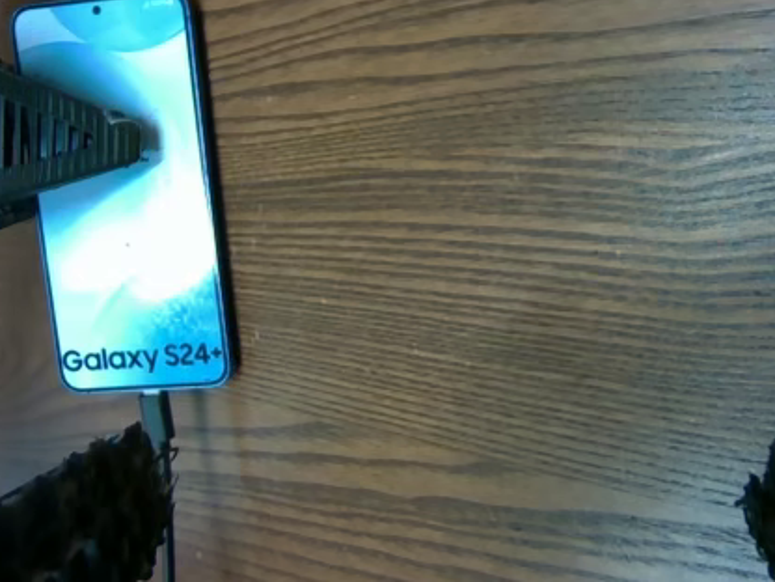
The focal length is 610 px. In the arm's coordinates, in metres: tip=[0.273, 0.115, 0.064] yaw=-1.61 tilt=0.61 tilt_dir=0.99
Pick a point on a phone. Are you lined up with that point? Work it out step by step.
Phone: pixel (133, 245)
Going straight down, the gripper lands at: (623, 345)
Offset right in the picture ≈ -0.201 m
Offset up in the picture ≈ 0.013 m
Picture right, in the arm's axes = (cos(yaw), sin(yaw)) = (cos(-1.61), sin(-1.61)) = (-0.039, -0.999)
Picture up, in the arm's axes = (-sin(yaw), cos(yaw)) = (0.999, -0.039)
Move = offset right × picture right + offset up × picture up = -0.201 × (-0.039, -0.999) + 0.013 × (0.999, -0.039) = (0.021, 0.200) m
Target = tip + move = (0.273, 0.115) + (0.021, 0.200) = (0.294, 0.315) m
Distance to move = √(0.021² + 0.200²) = 0.201 m
Lined up (within 0.02 m)? 0.201 ≥ 0.02, so no
